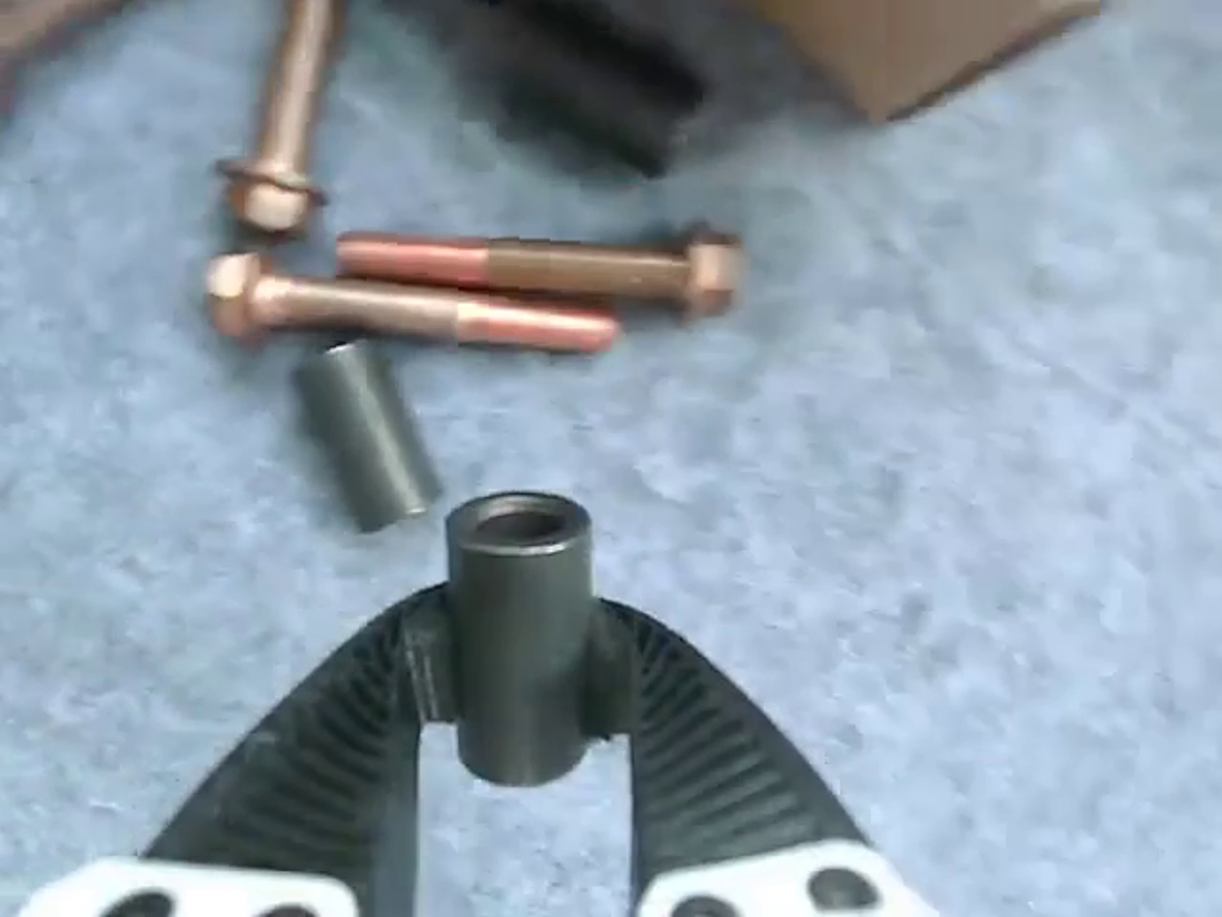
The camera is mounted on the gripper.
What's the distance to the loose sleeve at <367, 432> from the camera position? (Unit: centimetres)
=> 16.8 cm
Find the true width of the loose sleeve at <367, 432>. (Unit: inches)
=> 0.7 in
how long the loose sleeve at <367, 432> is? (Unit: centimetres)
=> 3.6 cm
